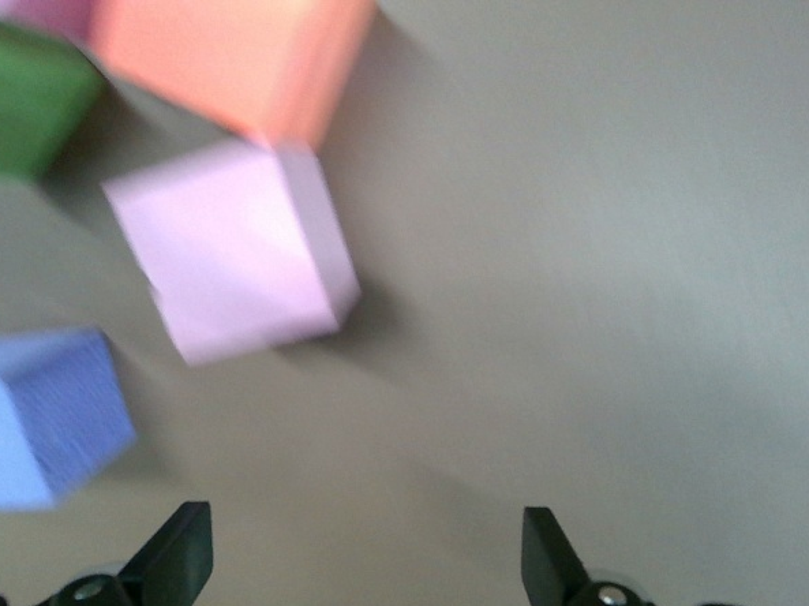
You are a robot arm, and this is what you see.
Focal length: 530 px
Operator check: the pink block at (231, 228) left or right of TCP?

left

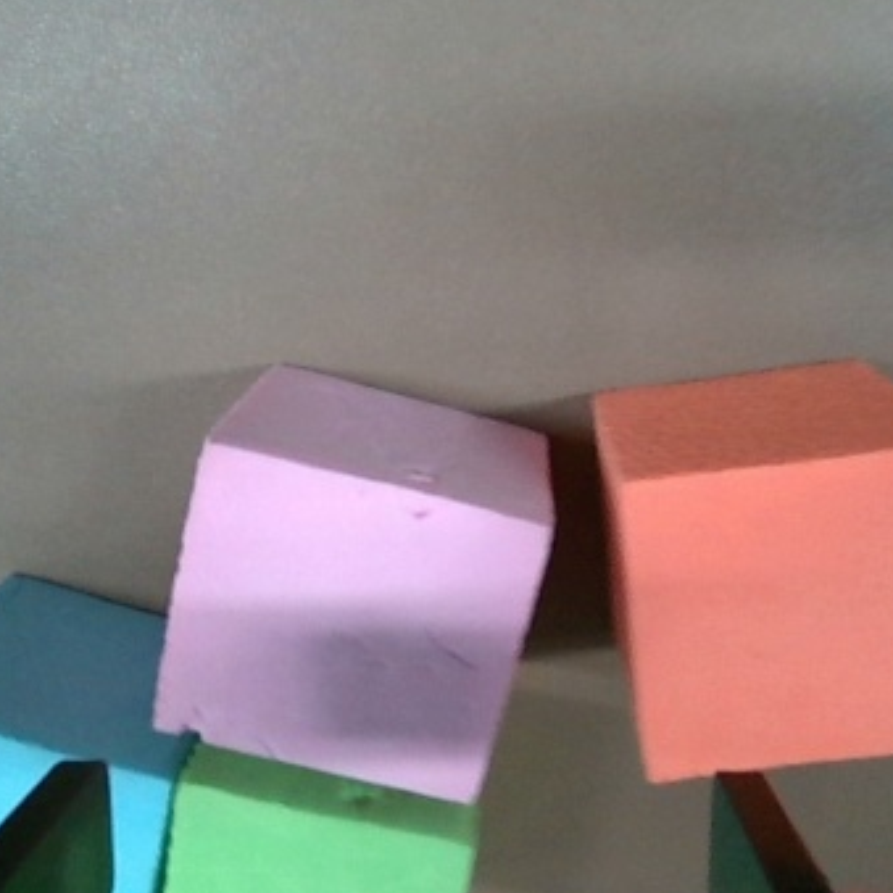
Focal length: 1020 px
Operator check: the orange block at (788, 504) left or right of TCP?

right

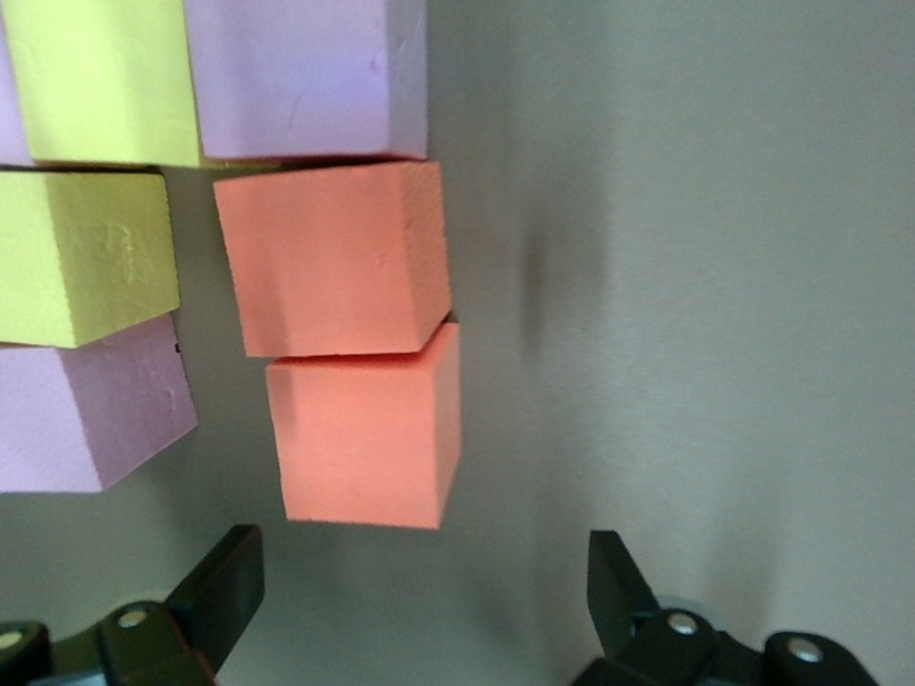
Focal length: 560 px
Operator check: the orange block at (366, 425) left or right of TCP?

left

